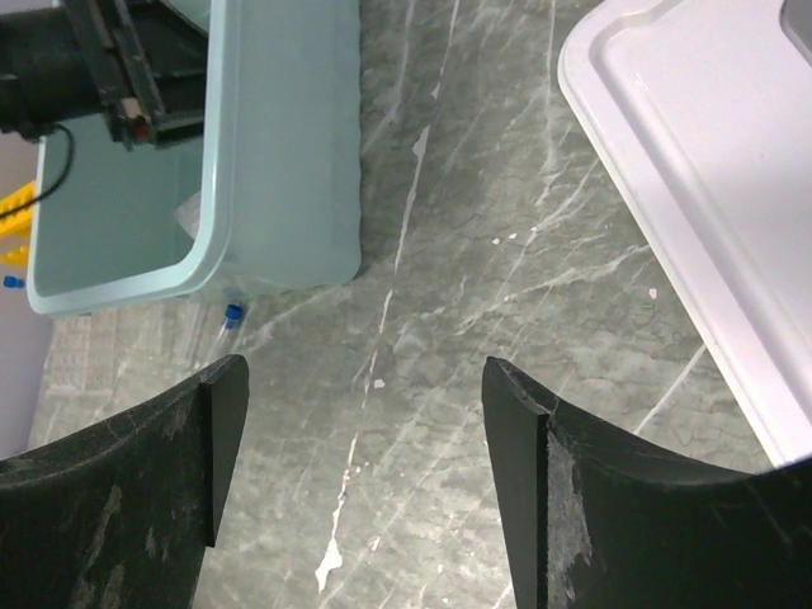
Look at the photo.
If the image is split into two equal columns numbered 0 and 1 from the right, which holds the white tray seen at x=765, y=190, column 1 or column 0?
column 0
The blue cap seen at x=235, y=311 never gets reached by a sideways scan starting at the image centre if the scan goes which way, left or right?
right
